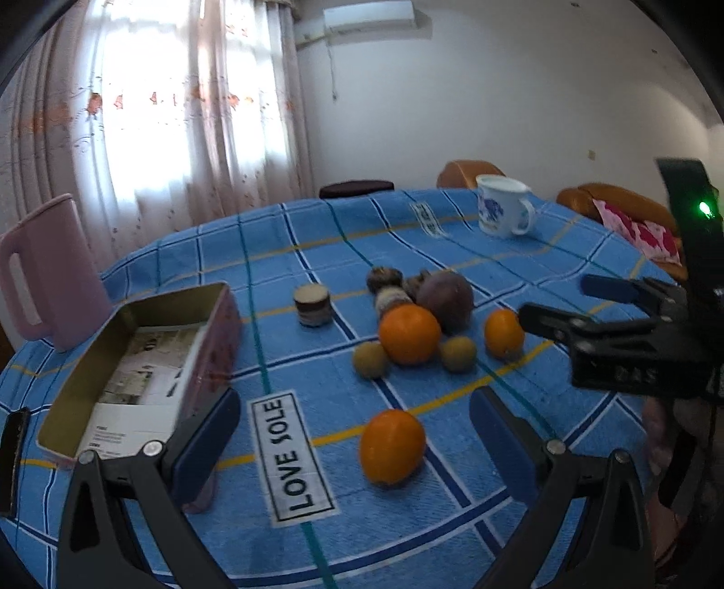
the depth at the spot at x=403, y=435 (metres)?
The camera is 0.122 m from the spot at x=403, y=435.
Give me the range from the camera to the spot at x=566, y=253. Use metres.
Maybe 0.343 m.
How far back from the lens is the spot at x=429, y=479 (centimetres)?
Somewhere near 12.4 cm.
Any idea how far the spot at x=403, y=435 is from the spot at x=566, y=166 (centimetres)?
That's roughly 309.4 cm.
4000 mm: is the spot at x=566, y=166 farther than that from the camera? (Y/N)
N
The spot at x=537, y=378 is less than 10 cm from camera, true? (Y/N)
N
